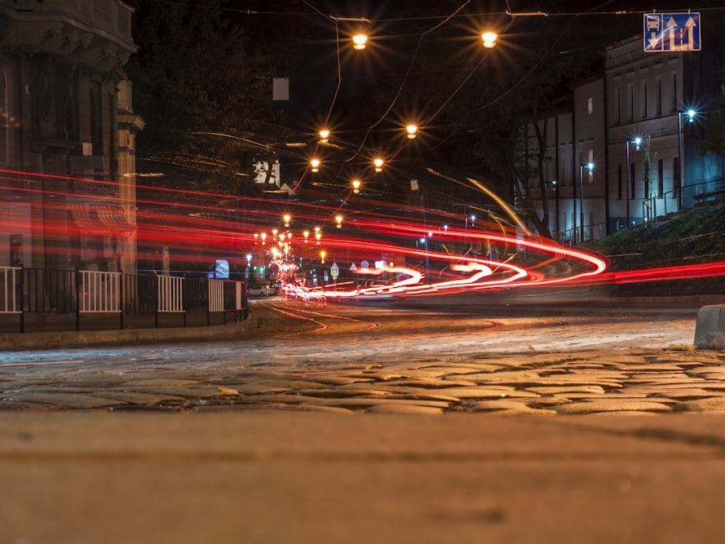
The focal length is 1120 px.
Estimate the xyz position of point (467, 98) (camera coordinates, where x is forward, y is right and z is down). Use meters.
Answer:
(63.25, 5.95, -9.82)

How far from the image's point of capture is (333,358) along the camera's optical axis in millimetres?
15272

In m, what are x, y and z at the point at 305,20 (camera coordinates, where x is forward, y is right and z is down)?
(50.24, -2.56, -11.28)

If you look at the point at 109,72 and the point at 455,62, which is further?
the point at 455,62

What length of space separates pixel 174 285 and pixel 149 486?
77.5ft

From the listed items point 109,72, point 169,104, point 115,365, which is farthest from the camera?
point 169,104

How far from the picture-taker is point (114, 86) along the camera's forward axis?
4015cm

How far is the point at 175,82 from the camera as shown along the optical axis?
4465 cm

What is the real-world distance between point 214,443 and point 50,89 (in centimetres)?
3120

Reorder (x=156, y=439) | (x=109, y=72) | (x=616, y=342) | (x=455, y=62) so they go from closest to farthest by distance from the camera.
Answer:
1. (x=156, y=439)
2. (x=616, y=342)
3. (x=109, y=72)
4. (x=455, y=62)

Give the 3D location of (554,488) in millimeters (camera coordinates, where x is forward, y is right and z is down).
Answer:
(3894, 667, 752)

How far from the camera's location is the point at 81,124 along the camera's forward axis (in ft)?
121

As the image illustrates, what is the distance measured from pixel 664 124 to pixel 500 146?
11.0m

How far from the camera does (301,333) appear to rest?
87.3 ft

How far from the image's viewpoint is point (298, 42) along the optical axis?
50.1 meters

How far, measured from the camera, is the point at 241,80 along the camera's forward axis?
44.9 metres

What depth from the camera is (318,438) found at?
16.5 feet

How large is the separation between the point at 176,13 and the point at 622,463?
135ft

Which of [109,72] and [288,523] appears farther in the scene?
[109,72]

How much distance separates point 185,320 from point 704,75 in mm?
47054

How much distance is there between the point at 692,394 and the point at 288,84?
43965 millimetres

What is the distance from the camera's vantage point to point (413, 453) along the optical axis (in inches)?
178

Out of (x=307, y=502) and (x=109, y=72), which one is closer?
(x=307, y=502)
